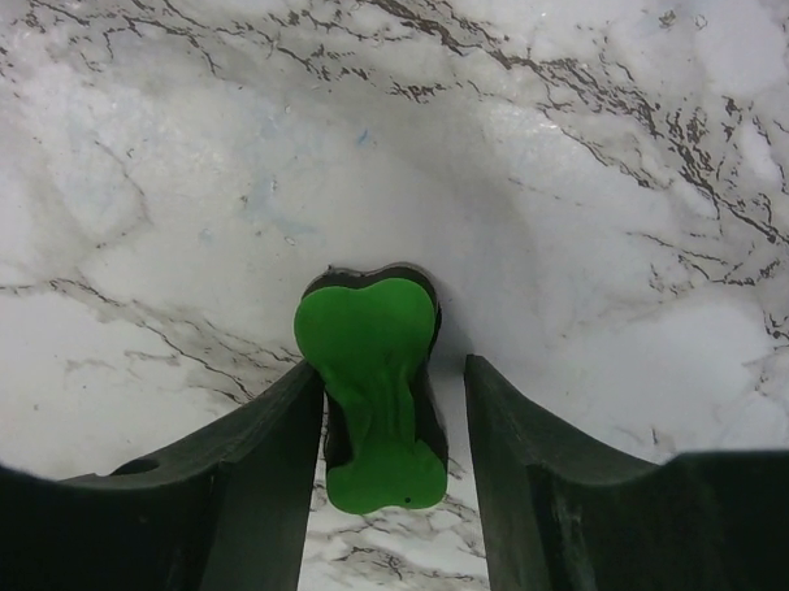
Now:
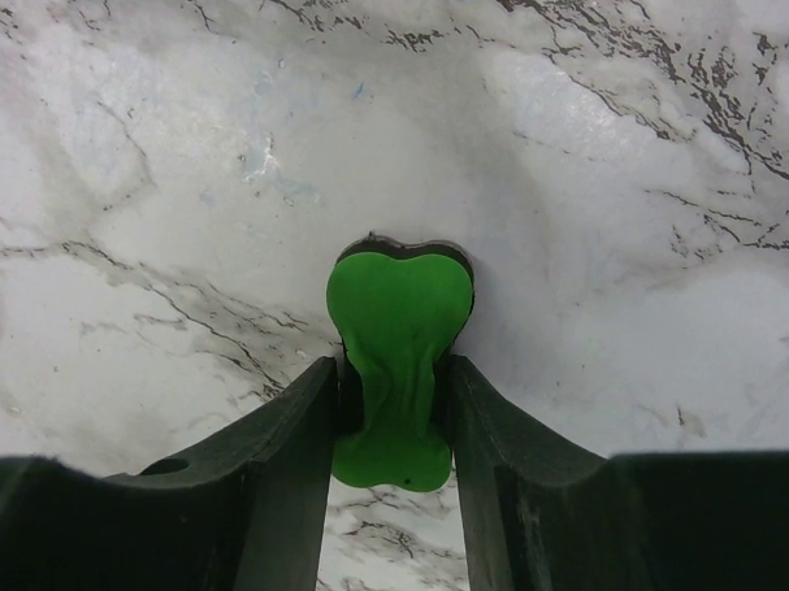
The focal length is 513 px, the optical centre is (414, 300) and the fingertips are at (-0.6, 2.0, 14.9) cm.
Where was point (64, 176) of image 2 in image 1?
[55, 213]
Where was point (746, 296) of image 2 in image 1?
[714, 327]
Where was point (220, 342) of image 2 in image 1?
[214, 377]
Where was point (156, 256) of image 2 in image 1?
[151, 293]
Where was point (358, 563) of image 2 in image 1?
[347, 587]
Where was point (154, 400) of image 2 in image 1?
[141, 436]
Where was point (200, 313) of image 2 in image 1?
[195, 349]
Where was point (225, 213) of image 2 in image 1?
[224, 251]
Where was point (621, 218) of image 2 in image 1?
[605, 258]
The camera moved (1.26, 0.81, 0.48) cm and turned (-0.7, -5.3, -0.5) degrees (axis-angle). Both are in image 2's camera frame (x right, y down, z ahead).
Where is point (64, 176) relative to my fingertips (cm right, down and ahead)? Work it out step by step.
Same point in image 1: (55, 213)
Lens distortion: small
With the camera's turn undone = (55, 213) rotated by (0.7, 5.3, 0.5) degrees = (122, 209)
Disparity in x = 122 - 64 = 58 px
Pixels from centre = 122 - 414 = -292 px
Depth = (focal length * move right - pixels from centre * move ahead) / disparity = (513 * 1.26 - (-292) * 0.48) / 58 = (646.38 - (-140.16)) / 58 = 786.54 / 58 = 13.6 cm
Right of the camera ~ -9.4 cm
Down from the camera ~ -3.4 cm
Offset = (right, down, depth) - fingertips = (-9.4, -3.4, 13.6) - (-0.6, 2.0, 14.9) = (-8.8, -5.4, -1.3) cm
If I closed now, would that point be between the fingertips? no
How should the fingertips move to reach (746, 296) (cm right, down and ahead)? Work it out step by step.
Same point in image 1: (714, 327)
Lens distortion: small
With the camera's turn undone = (714, 327) rotated by (0.7, 5.3, 0.5) degrees = (781, 325)
Disparity in x = 781 - 746 = 35 px
Pixels from centre = 781 - 414 = 367 px
Depth = (focal length * move right - pixels from centre * move ahead) / disparity = (513 * 1.26 - 367 * 0.48) / 35 = (646.38 - 176.16) / 35 = 470.22 / 35 = 13.4 cm
Right of the camera = (x - centre x) * depth / focal length = (746 - 414) * 13.4 / 513 = 8.7 cm
Down from the camera = (y - centre y) * depth / focal length = (296 - 300) * 13.4 / 513 = -0.1 cm
Offset = (right, down, depth) - fingertips = (8.7, -0.1, 13.4) - (-0.6, 2.0, 14.9) = (9.3, -2.1, -1.5) cm
If I closed now, would that point be between the fingertips? no
